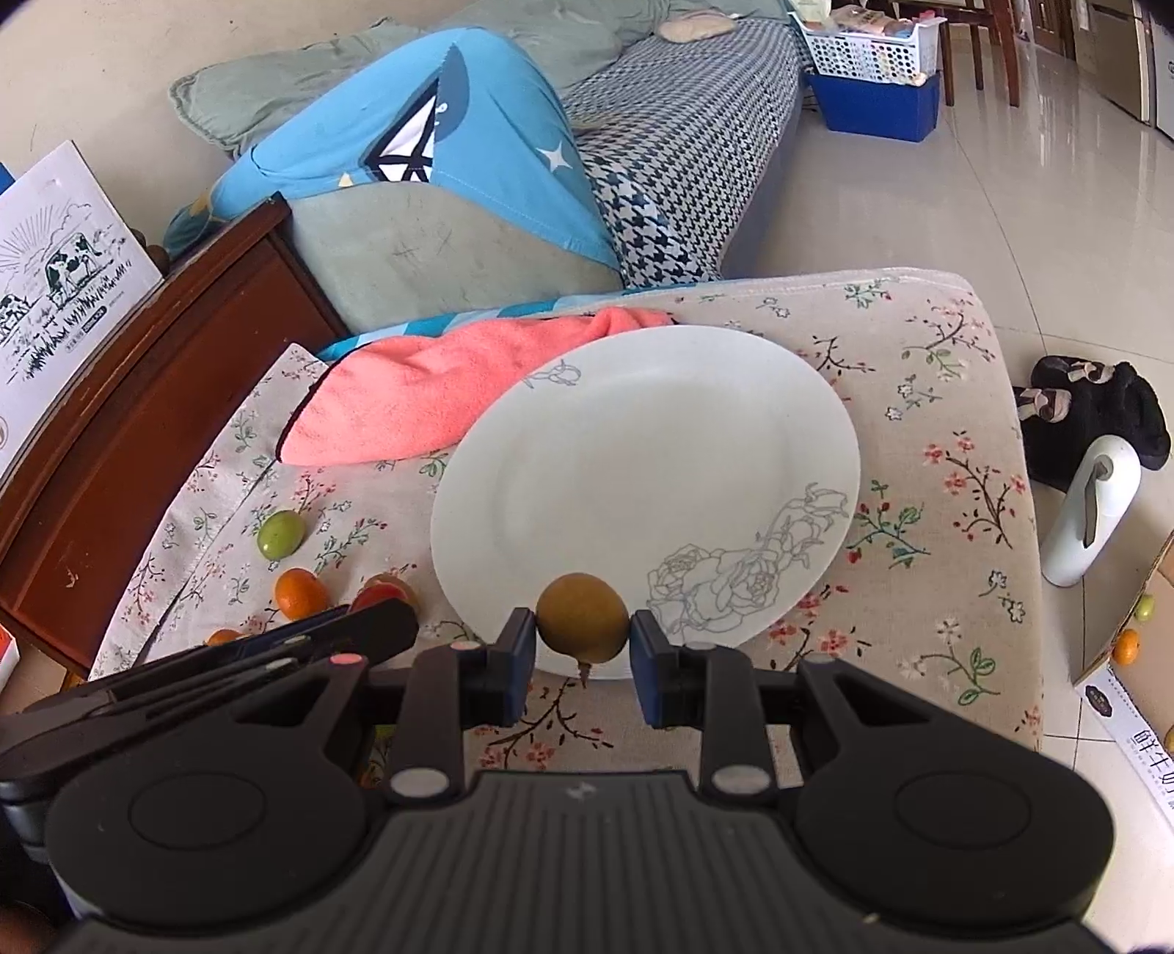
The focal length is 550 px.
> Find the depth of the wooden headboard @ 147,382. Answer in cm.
36.4
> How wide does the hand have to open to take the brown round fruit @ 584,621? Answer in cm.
2.6
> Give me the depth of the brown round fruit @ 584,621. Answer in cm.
13.8
